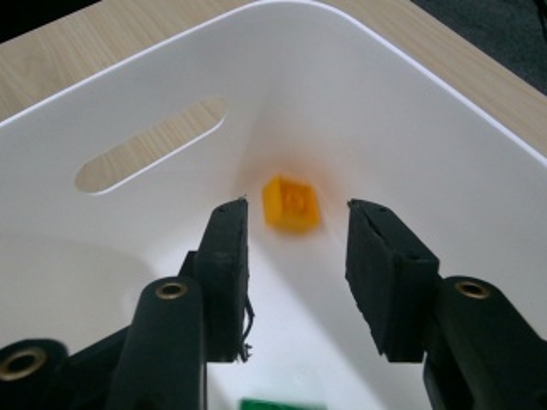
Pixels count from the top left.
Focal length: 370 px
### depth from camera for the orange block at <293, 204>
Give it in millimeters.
251mm

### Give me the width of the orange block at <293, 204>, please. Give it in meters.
0.037m

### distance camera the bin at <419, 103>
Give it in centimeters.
14.5cm

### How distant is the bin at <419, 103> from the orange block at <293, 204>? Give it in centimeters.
12.0cm

